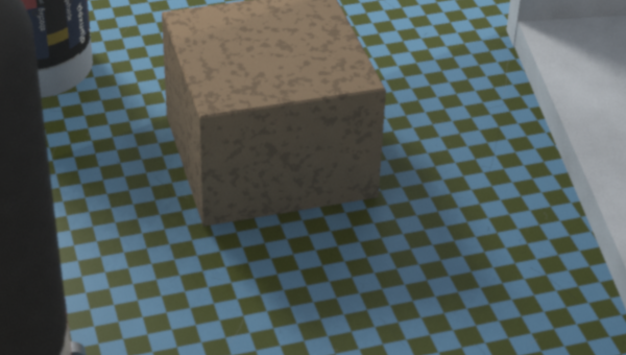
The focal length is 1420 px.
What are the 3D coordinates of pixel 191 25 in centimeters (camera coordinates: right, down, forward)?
(-5.1, -6.4, 59.5)

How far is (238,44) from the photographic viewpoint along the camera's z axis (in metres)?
0.585

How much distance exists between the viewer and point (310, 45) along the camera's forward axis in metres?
0.585

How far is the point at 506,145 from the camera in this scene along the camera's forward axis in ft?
2.068

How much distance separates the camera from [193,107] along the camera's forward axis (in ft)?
1.830

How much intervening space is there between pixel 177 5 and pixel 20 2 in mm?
429

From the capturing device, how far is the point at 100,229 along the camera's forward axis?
58.1 centimetres

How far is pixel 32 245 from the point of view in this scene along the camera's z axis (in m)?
0.288

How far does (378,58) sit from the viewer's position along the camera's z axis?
2.227 ft

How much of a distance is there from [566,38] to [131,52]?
0.675 ft

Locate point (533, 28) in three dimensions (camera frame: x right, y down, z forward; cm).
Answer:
(10.5, -7.1, 67.6)

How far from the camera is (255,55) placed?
1.899ft

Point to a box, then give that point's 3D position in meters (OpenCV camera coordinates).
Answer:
(272, 105), at (-0.016, -0.028, 0.554)

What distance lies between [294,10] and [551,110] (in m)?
0.125
